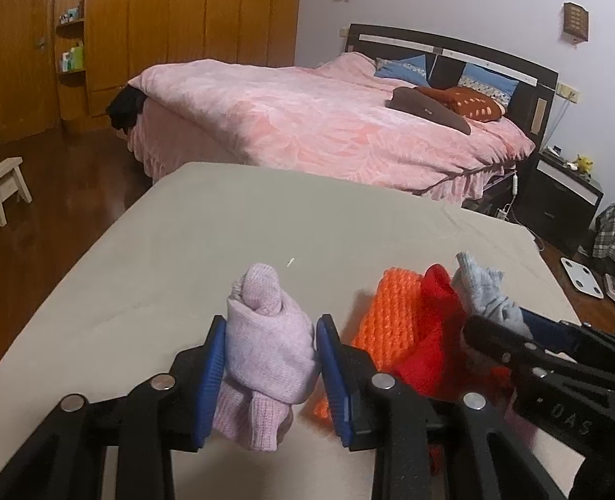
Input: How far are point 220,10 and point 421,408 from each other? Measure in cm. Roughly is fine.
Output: 329
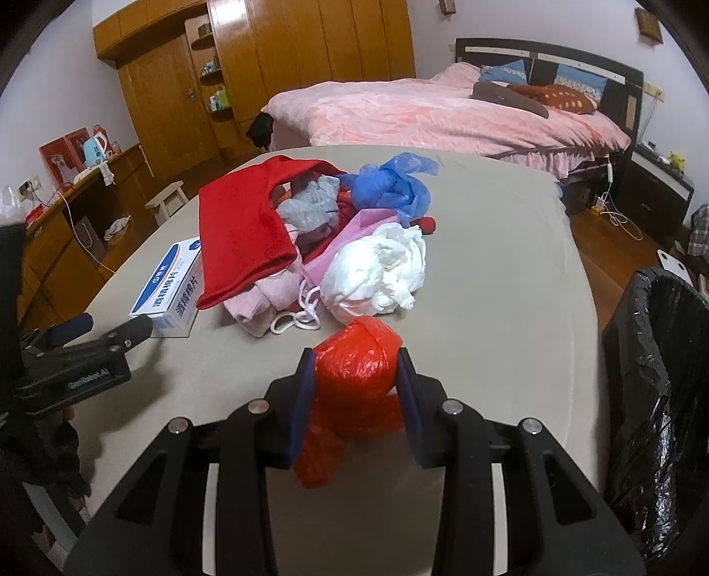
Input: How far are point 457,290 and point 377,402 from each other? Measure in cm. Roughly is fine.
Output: 11
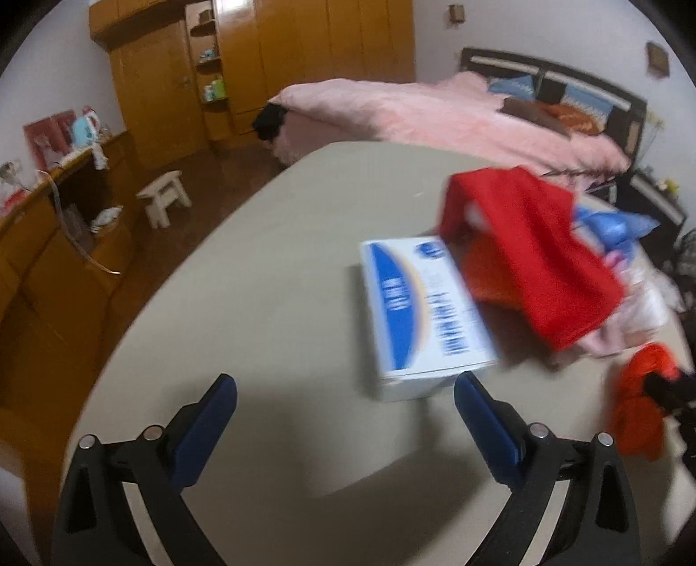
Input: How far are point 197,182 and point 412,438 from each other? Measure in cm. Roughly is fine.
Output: 232
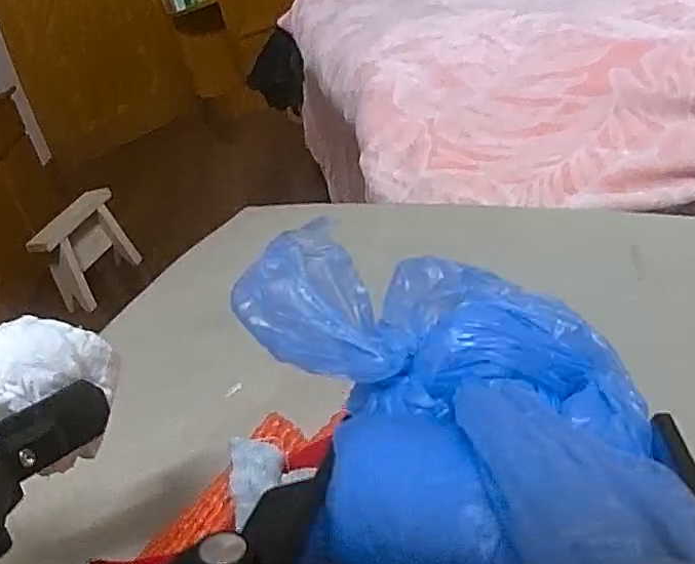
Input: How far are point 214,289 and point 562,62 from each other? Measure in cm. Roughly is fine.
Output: 42
